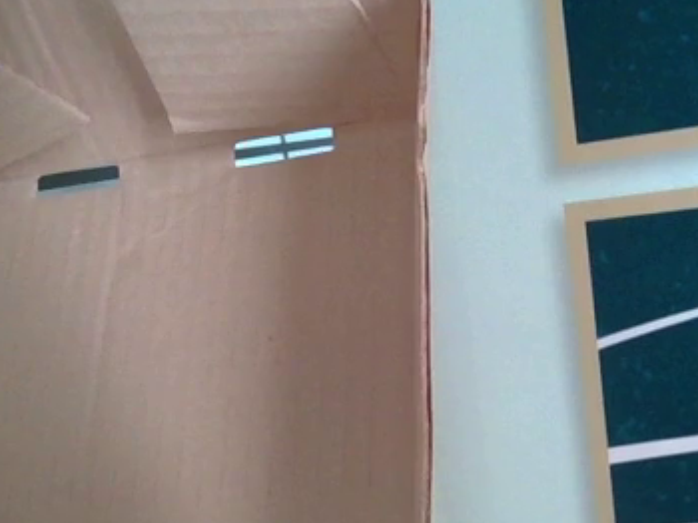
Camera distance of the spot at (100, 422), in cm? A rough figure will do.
14 cm
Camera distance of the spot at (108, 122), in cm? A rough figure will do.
16 cm
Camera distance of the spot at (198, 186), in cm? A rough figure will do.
15 cm
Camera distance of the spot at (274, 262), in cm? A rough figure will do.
14 cm
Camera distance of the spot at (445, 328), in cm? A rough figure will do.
48 cm
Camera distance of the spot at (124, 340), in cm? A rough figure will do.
14 cm
